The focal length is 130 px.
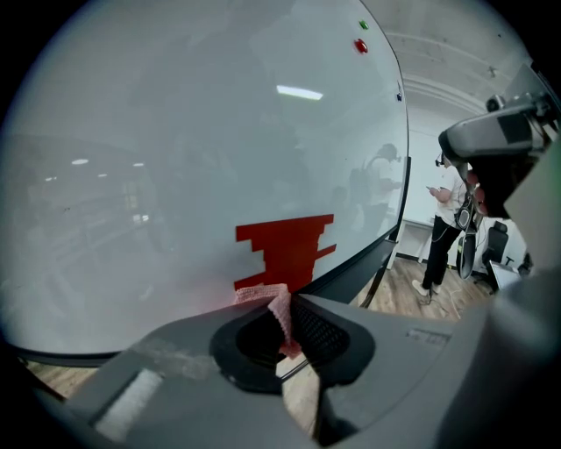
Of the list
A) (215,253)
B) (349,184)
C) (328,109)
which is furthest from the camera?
(349,184)

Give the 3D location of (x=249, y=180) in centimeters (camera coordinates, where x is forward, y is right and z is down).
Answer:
(9.5, -2.6, -3.6)

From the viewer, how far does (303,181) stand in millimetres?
126

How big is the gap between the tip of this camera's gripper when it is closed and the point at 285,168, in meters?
0.106

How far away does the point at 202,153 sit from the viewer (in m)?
0.071

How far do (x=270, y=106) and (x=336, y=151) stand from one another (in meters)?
0.096

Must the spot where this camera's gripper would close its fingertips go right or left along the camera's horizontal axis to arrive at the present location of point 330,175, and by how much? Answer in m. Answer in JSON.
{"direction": "right", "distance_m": 0.048}

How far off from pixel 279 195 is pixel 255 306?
0.088 meters

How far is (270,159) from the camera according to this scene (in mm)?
100

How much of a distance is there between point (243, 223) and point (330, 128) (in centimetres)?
14.4

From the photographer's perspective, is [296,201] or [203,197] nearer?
[203,197]

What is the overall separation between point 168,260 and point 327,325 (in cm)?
10.6

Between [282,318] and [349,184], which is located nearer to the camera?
[282,318]

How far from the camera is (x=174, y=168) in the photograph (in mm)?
64

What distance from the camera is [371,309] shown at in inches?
40.78

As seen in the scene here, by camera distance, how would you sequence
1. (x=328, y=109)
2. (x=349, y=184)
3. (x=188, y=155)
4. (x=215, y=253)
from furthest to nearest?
(x=349, y=184), (x=328, y=109), (x=215, y=253), (x=188, y=155)

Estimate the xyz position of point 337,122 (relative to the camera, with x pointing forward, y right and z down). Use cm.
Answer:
(13.2, 6.7, -13.1)

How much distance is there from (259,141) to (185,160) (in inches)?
2.16

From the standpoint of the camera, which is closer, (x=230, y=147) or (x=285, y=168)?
(x=230, y=147)

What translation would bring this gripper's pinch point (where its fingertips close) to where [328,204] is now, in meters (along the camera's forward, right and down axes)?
(0.044, 0.045, -0.082)

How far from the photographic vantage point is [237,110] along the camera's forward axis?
73 millimetres

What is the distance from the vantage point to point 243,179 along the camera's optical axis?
3.63 inches

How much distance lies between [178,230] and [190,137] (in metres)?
0.060

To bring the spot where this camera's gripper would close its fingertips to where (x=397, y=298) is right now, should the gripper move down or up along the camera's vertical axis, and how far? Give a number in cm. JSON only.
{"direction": "down", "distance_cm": 76.3}

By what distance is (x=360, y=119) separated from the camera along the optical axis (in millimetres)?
159

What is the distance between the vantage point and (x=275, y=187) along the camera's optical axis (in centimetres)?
10.9

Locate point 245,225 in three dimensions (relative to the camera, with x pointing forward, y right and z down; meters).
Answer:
(0.099, -0.029, -0.002)
